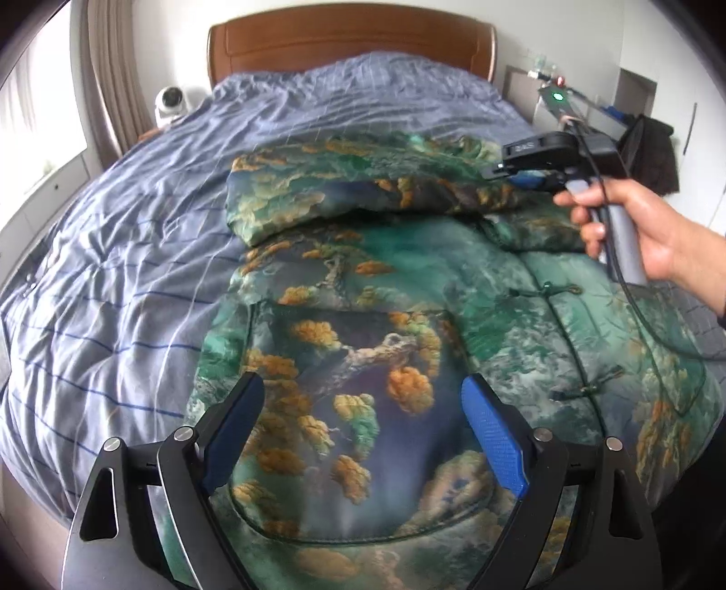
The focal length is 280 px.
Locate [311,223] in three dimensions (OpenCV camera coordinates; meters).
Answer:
(-0.046, -0.077, 0.259)

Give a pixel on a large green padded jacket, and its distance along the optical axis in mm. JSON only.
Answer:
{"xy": [363, 327], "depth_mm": 179}

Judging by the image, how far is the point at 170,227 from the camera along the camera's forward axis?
303 millimetres

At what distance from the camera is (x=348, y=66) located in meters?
1.100

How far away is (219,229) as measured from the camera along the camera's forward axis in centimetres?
28.1

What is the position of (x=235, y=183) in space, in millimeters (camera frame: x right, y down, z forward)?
(-144, -141, 287)

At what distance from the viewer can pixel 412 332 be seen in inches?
6.90

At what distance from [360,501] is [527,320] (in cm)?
16.9

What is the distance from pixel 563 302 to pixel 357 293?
183mm

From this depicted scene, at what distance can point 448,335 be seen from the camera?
0.571 ft

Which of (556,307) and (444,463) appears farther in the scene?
(556,307)

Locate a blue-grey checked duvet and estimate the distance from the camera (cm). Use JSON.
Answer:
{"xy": [135, 253], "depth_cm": 26.6}

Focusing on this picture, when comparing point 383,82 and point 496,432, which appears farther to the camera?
point 383,82

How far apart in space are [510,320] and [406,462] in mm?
127

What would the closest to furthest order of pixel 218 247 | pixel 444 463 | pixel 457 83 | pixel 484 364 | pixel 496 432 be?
pixel 496 432 < pixel 444 463 < pixel 484 364 < pixel 218 247 < pixel 457 83

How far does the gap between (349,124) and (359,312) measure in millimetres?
589

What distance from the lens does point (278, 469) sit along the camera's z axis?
120 millimetres

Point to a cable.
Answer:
(654, 336)

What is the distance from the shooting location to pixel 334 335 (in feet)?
0.572

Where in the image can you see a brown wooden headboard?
[349, 41]

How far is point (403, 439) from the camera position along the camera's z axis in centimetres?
13.4
